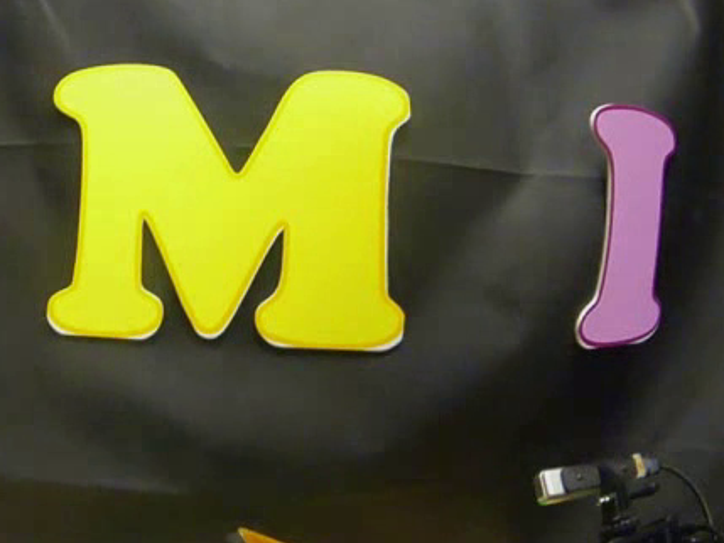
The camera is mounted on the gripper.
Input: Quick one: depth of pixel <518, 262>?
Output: Approx. 57.9 cm.
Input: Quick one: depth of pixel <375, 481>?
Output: Approx. 53.3 cm.
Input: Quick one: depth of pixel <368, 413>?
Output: Approx. 51.9 cm.
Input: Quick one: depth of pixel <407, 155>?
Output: Approx. 51.6 cm.
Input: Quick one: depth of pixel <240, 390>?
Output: Approx. 47.0 cm.
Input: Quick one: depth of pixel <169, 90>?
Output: Approx. 42.9 cm.
